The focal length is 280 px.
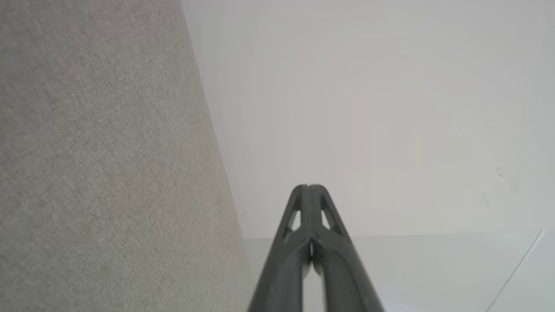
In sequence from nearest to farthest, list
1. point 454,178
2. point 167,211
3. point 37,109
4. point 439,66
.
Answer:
point 37,109 → point 167,211 → point 439,66 → point 454,178

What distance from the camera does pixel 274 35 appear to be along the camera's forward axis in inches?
19.62

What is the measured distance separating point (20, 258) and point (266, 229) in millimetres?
693

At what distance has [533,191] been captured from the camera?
1.980 ft

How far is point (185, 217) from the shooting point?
309mm

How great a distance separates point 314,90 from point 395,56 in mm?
161

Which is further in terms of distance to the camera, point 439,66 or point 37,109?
point 439,66

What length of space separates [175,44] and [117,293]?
230 mm

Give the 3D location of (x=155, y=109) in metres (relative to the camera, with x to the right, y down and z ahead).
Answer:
(-0.108, -0.041, 0.259)

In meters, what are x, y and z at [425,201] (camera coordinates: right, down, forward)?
(0.366, 0.114, 0.667)

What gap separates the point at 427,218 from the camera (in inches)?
27.47

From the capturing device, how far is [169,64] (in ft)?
0.936

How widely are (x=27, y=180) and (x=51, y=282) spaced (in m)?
0.058

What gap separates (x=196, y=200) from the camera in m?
0.341

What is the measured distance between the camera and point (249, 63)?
536mm

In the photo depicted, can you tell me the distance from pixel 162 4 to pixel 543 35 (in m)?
0.596

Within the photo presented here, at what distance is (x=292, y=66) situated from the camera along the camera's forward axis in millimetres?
527

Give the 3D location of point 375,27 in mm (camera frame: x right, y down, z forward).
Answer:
(165, -219, 456)

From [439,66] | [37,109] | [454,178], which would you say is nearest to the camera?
[37,109]

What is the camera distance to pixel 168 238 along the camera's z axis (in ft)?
0.896

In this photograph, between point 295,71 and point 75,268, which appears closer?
point 75,268

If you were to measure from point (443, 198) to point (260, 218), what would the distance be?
0.479m

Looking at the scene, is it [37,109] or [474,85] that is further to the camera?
[474,85]
